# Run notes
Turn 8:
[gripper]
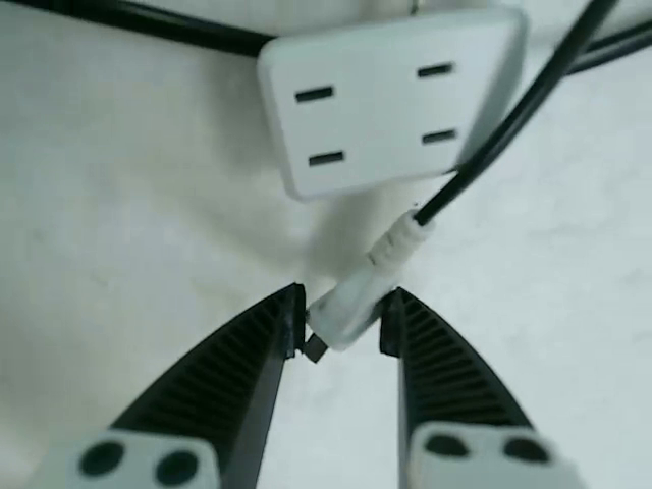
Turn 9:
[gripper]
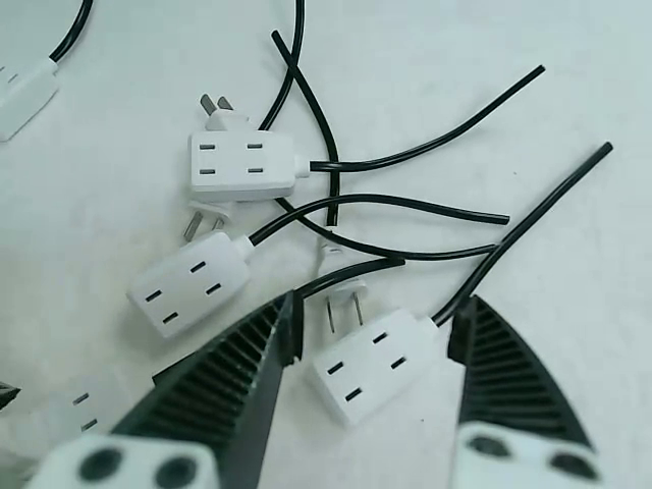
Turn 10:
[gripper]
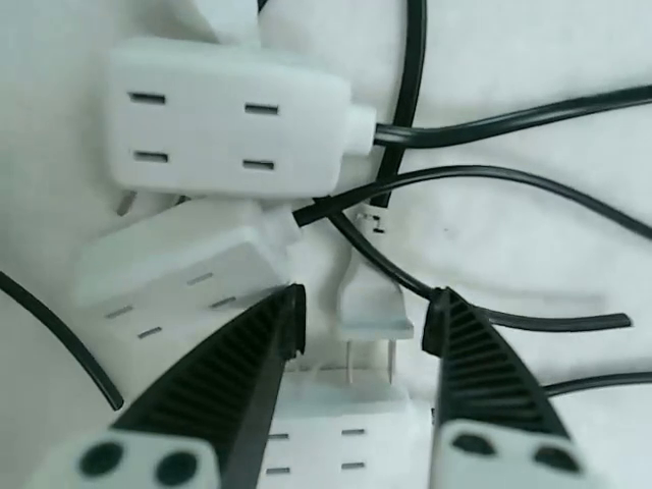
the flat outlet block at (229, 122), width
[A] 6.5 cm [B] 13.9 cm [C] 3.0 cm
[C]
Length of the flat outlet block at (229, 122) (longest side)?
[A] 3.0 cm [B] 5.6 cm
[B]
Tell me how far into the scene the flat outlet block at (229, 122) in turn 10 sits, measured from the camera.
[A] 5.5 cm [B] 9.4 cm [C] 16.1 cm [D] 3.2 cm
[B]
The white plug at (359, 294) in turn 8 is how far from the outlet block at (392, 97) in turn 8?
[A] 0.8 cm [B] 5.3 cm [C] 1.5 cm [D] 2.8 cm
[B]
